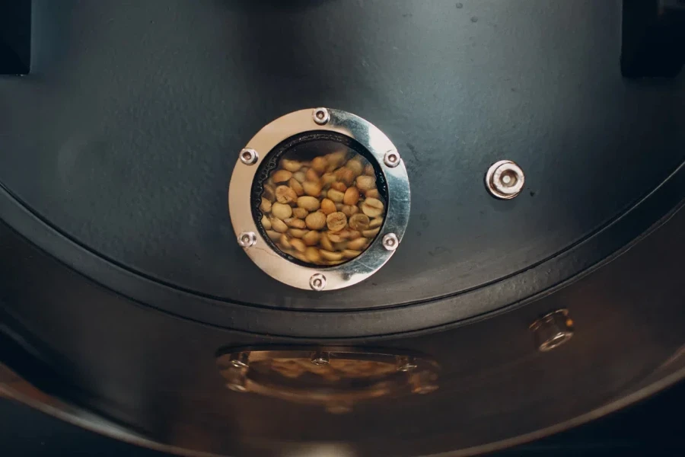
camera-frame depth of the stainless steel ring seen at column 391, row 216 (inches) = 16
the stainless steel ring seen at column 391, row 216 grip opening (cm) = 9
